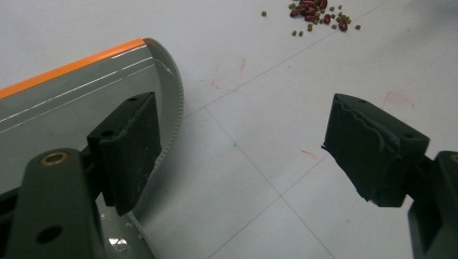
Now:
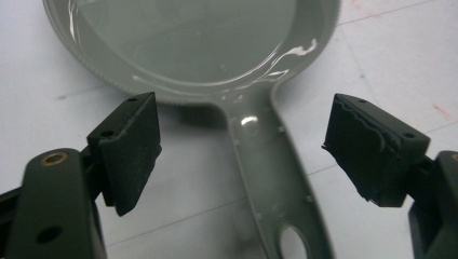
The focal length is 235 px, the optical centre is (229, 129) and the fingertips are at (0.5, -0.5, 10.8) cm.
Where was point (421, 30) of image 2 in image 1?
[272, 92]
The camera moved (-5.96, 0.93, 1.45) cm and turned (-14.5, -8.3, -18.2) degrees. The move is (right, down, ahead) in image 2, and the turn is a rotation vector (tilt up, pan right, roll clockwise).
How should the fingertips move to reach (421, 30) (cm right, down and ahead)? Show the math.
Same point in image 1: (272, 92)
Lens distortion: small
With the camera's turn undone = (272, 92) rotated by (14.5, 8.3, 18.2) degrees = (333, 48)
Shift in x = 333 − 421 = -88 px
Pixels from centre = 333 − 229 = 104 px
Depth = (focal length × move right − pixels from centre × move ahead) ÷ shift = (235 × (-5.96) − 104 × 1.45) ÷ (-88) = (-1400.6 − 150.8) ÷ (-88) = -1551.4 ÷ (-88) = 17.6 cm
Right of the camera ≈ 14.6 cm
Down from the camera ≈ -7.5 cm
Offset = (right, down, depth) − fingertips = (14.6, -7.5, 17.6) − (0.5, -0.5, 10.8) = (14.1, -7.0, 6.8) cm
Between the fingers? no
